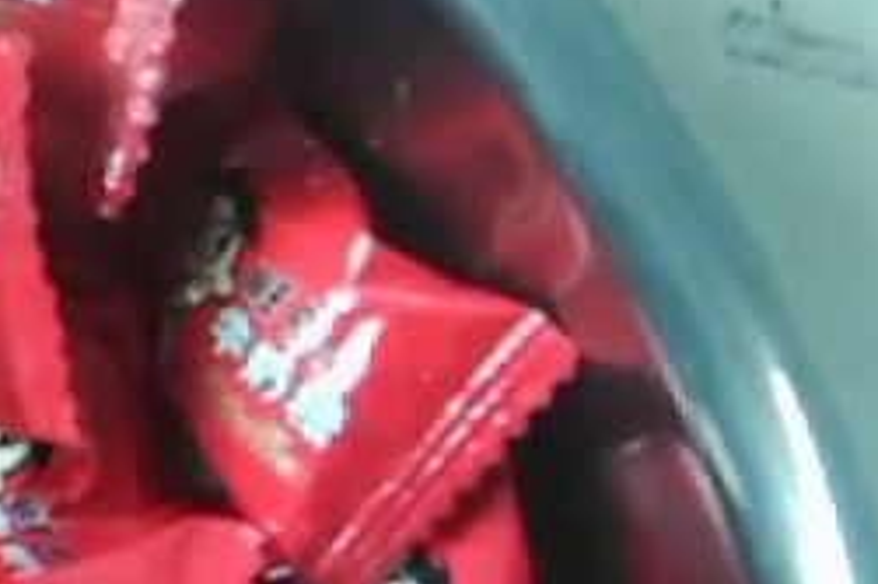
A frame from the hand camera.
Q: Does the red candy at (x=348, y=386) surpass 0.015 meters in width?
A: yep
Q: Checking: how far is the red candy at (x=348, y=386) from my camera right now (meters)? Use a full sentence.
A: The distance between the lens and the red candy at (x=348, y=386) is 0.132 meters.
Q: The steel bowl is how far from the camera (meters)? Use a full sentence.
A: In camera coordinates, the steel bowl has a depth of 0.118 meters.
